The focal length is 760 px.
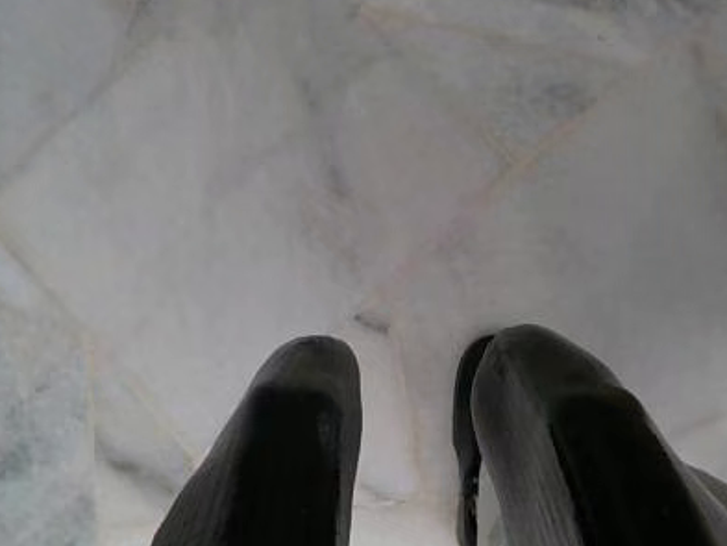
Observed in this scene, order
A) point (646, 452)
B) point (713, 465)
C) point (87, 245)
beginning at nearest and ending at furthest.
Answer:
point (646, 452) → point (713, 465) → point (87, 245)

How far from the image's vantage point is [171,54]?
2.312 ft

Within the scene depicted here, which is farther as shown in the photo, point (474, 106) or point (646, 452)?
point (474, 106)

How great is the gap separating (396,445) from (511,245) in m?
0.201

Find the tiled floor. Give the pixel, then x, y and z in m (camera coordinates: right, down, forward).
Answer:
(141, 147), at (-0.204, -0.115, 0.700)

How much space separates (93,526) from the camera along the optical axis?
0.676 meters

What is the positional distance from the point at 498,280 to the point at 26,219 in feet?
1.436

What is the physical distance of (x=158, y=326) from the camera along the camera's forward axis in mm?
685

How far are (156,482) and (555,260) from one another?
40.7cm

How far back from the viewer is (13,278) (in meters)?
0.703

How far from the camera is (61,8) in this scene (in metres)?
0.722

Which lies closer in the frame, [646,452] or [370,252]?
[646,452]

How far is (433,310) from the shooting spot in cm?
66.2

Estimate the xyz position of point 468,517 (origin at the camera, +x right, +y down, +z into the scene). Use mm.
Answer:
(91, 212, 644)

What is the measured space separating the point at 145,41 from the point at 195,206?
162 millimetres

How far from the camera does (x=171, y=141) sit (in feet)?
2.290

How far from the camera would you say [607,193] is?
2.162 feet

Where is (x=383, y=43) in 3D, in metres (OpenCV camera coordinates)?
(0.018, -0.204, 0.685)
